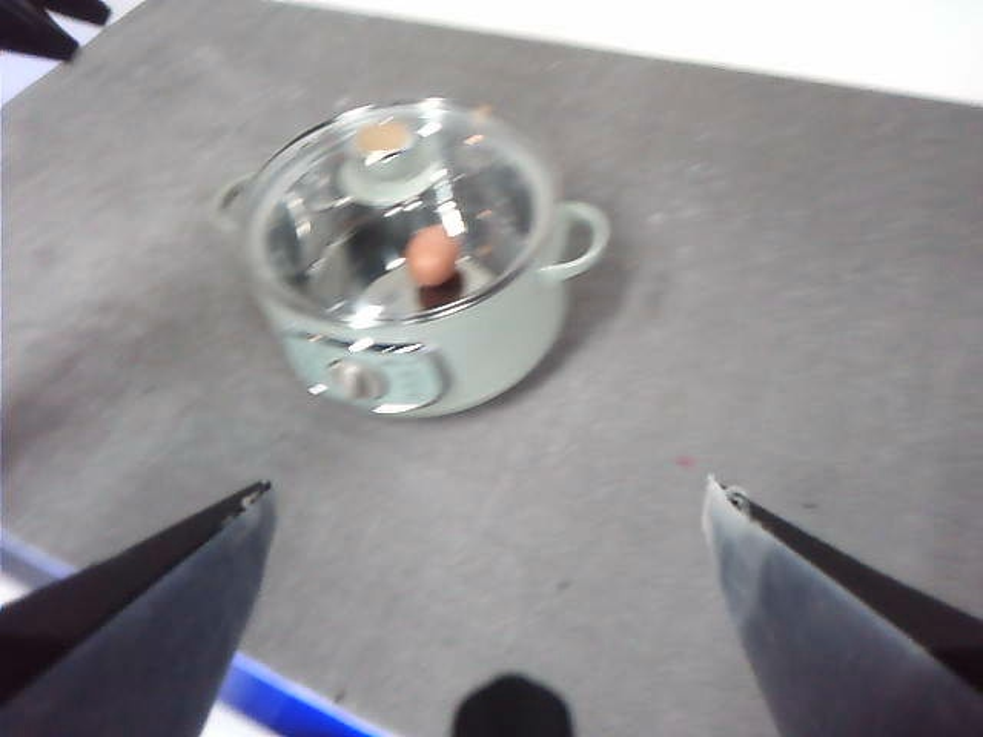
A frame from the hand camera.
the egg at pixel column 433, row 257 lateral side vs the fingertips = Left.
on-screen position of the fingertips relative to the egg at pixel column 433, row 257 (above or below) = Below.
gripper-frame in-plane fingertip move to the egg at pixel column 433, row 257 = Left by 2.2 inches; down by 1.8 inches.
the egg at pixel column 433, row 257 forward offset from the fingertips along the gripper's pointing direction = 17.1 inches.
